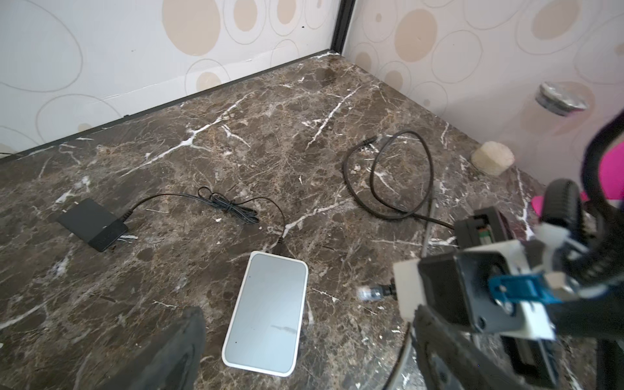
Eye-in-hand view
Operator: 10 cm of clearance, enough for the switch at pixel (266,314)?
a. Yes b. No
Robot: a.
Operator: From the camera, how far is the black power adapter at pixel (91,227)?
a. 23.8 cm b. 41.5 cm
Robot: a.
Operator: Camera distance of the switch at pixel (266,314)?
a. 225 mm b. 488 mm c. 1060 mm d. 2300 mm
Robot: a.
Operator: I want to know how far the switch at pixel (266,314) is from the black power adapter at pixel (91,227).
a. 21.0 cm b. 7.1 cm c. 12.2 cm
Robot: a.
